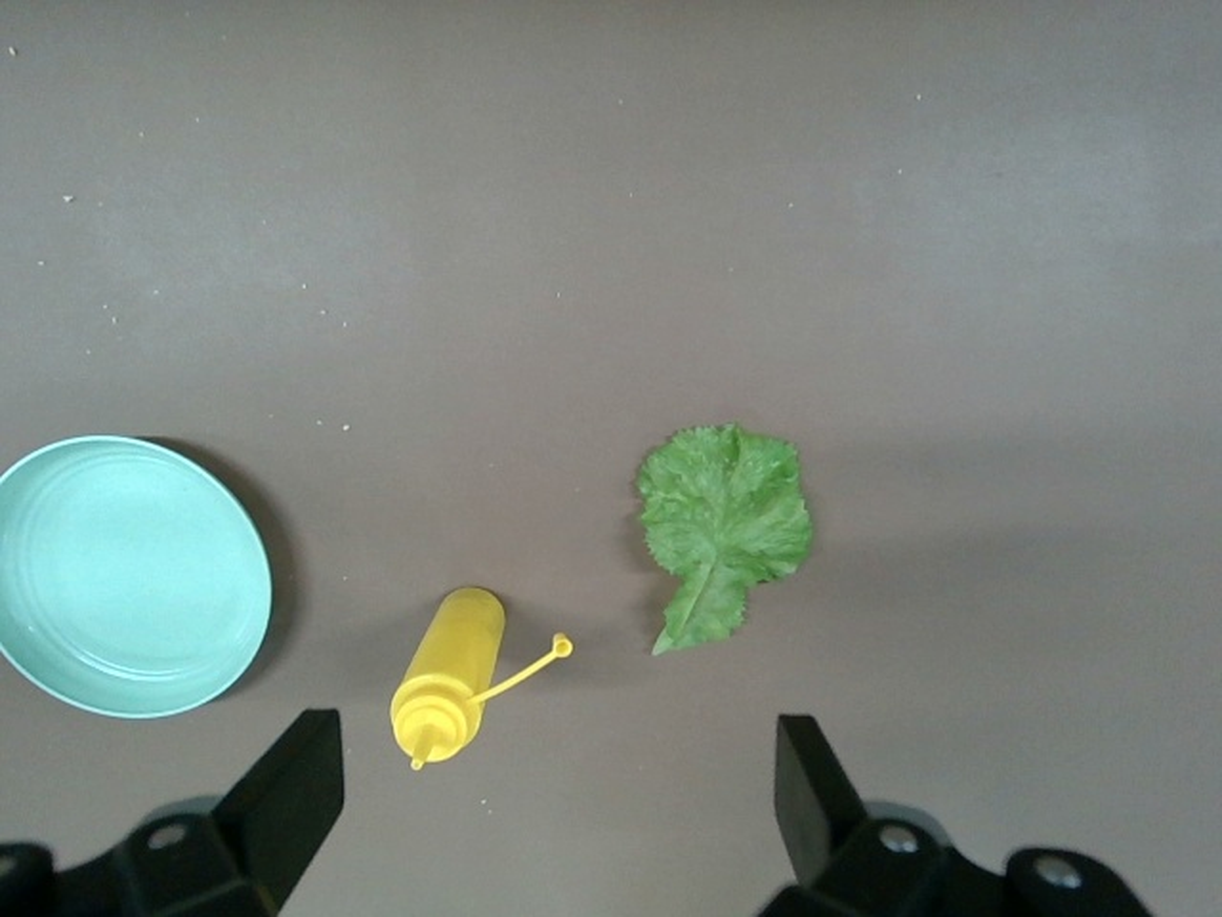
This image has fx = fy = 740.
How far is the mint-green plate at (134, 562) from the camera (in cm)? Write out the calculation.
Actual size: about 19.5 cm
Edge pixels: (135, 440), (135, 717)
Size in pixels = 717 - 440 = 277 px
Depth = focal length * actual size / size in pixels = 740 * 19.5 / 277 = 52.1 cm
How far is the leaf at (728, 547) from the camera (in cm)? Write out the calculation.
Actual size: about 13.9 cm
Edge pixels: (716, 427), (737, 627)
Size in pixels = sqrt((737 - 716)^2 + (627 - 427)^2) = 201 px
Depth = focal length * actual size / size in pixels = 740 * 13.9 / 201 = 51.2 cm
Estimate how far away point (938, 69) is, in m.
0.46
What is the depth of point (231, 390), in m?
0.49
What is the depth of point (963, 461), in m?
0.51
